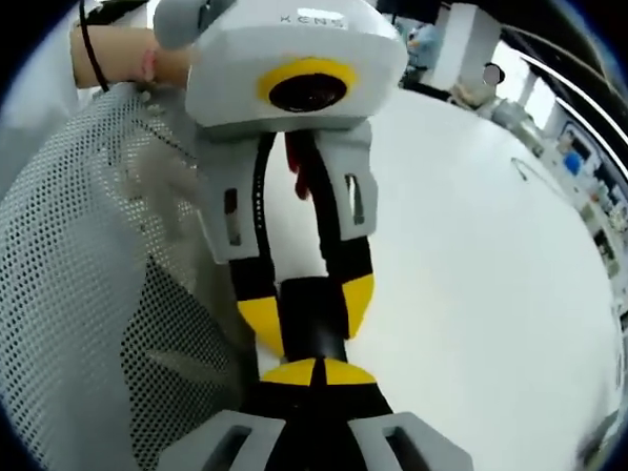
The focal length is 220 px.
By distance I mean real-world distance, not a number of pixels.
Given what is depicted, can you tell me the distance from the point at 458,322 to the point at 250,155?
7.65 inches

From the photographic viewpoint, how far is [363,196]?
4.10 inches

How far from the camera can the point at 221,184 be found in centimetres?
8.9

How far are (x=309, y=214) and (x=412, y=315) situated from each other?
0.126 metres

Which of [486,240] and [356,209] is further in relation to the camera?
[486,240]

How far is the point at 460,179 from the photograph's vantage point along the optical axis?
283mm

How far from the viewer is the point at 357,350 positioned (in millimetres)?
136

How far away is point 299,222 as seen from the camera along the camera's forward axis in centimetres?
20.0

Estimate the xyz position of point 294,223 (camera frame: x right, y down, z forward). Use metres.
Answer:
(-0.018, -0.011, 0.199)

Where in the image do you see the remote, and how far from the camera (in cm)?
(315, 323), 11.8 cm

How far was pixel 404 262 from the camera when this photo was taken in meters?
0.183

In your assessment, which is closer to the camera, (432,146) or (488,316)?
(488,316)

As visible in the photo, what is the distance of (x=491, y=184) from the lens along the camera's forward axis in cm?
29.7

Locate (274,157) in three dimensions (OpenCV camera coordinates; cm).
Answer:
(-4.9, -9.7, 26.0)

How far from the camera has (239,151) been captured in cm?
8.7

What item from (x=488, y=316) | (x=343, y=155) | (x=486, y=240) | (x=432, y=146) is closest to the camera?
(x=343, y=155)

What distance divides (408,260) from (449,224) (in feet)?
0.276

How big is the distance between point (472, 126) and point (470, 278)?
24.40 inches
